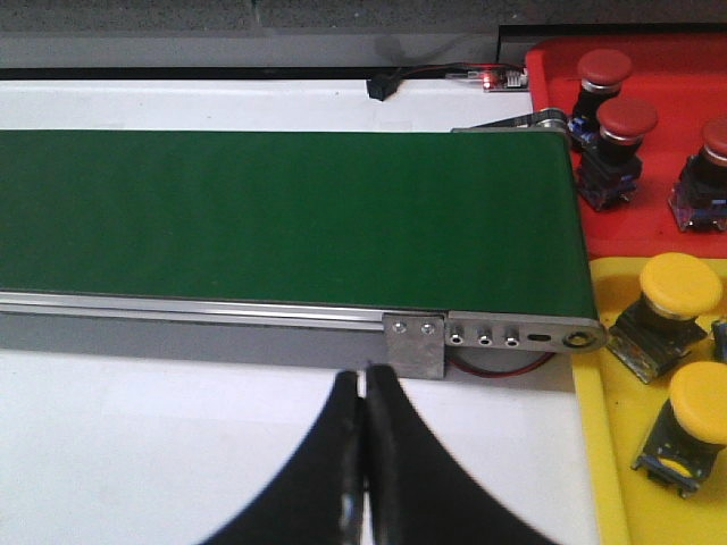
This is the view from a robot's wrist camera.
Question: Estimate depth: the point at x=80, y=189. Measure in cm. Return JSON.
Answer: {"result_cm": 38.7}

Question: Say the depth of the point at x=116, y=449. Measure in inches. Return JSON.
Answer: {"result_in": 13.5}

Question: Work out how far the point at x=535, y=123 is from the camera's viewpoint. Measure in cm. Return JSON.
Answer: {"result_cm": 38.8}

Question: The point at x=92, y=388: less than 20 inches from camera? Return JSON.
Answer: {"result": true}

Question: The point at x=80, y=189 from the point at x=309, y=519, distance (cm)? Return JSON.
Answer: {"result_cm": 38.1}

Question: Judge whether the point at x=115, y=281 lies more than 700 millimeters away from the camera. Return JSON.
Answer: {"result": false}

